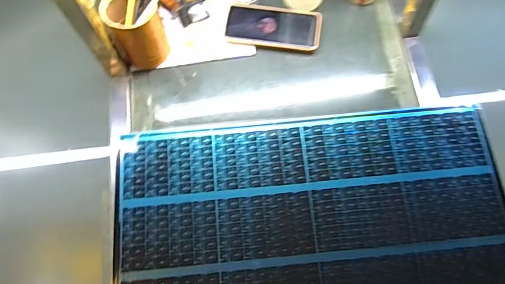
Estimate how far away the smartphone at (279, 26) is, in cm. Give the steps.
Edge pixels: (226, 22), (320, 34)
Actual size parallel to the image plane: about 16.7 cm
Size in the image = sqrt((320 - 226)^2 + (34 - 22)^2) = 95 px
Focal length: about 380 px
Distance = focal length * actual size / size in the image = 380 * 16.7 / 95 = 66.8 cm
